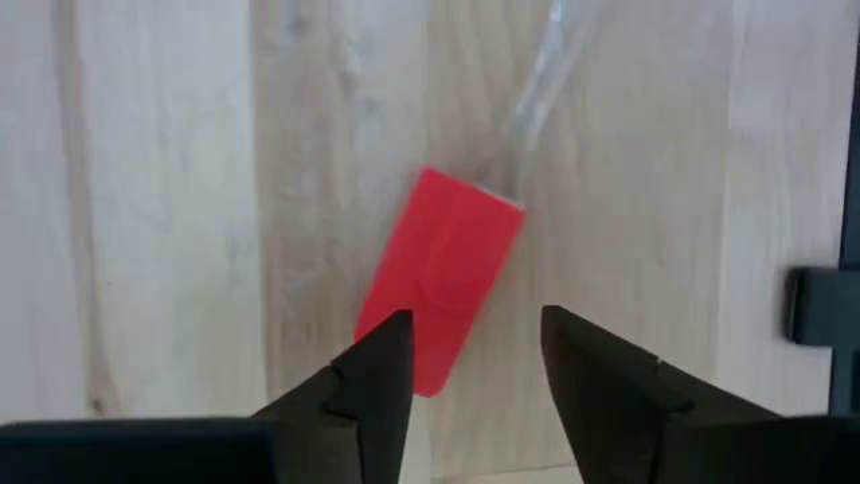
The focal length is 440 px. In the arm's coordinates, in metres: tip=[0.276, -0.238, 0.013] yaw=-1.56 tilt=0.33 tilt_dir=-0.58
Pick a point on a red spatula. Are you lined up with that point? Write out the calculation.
Red spatula: pixel (440, 274)
Going straight down, the gripper lands at: (462, 312)
Gap right in the picture ≈ -0.006 m
Gap up in the picture ≈ 0.011 m
Picture right, in the arm's axes = (cos(yaw), sin(yaw)) = (cos(-1.56), sin(-1.56)) = (0.011, -1.000)
Picture up, in the arm's axes = (-sin(yaw), cos(yaw)) = (1.000, 0.011)
Move = gap right × picture right + gap up × picture up = -0.006 × (0.011, -1.000) + 0.011 × (1.000, 0.011) = (0.011, 0.006) m
Target = tip + move = (0.276, -0.238) + (0.011, 0.006) = (0.287, -0.232) m
Length of the move = √(0.011² + 0.006²) = 0.013 m
Lined up (within 0.02 m)? 0.013 < 0.02, so yes
